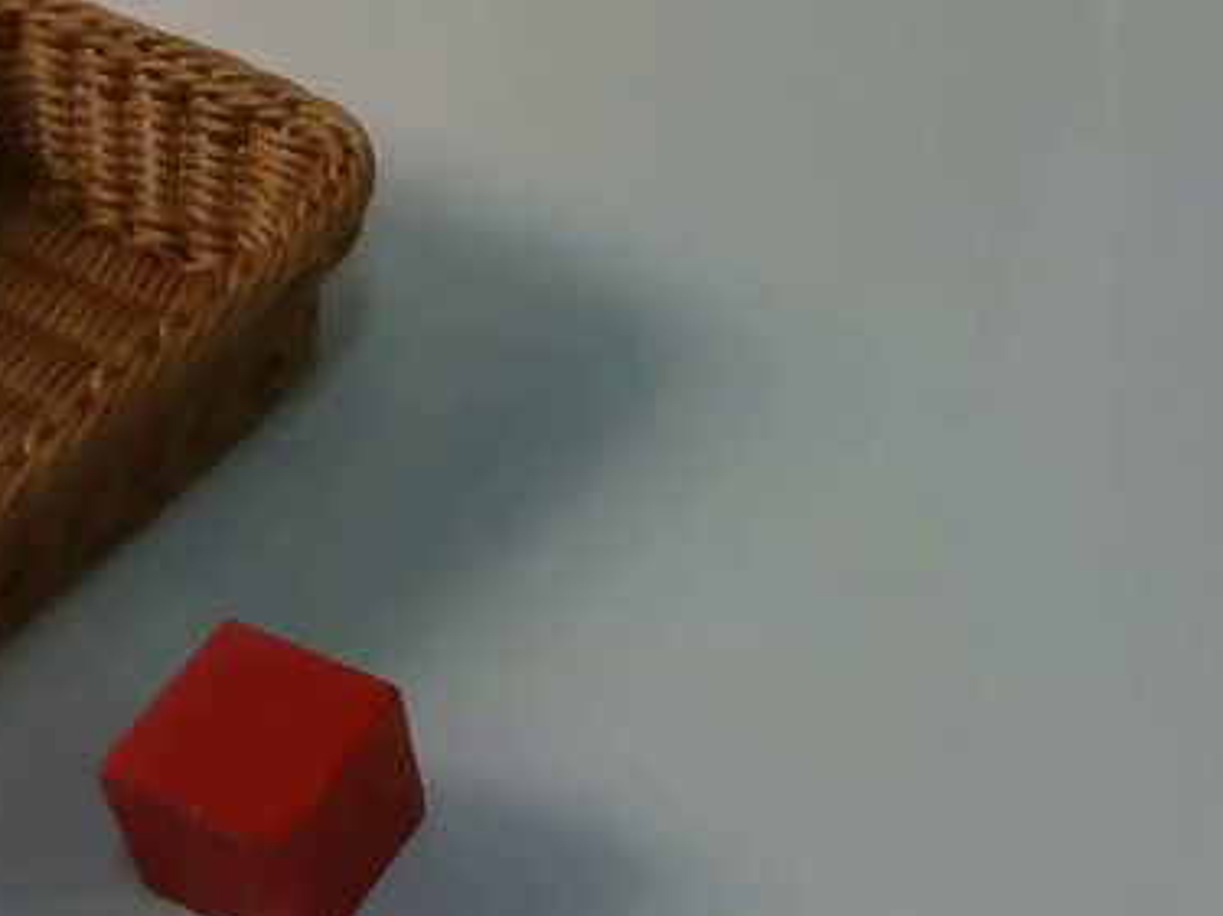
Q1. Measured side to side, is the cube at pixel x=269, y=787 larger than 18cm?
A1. no

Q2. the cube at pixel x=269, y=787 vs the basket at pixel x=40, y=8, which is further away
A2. the basket

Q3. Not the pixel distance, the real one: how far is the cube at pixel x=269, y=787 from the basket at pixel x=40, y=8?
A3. around 303mm

